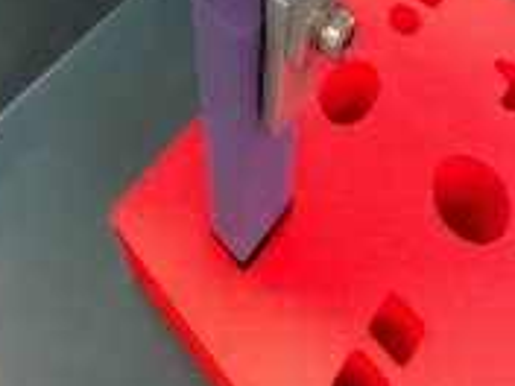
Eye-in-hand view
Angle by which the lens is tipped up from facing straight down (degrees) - 29°
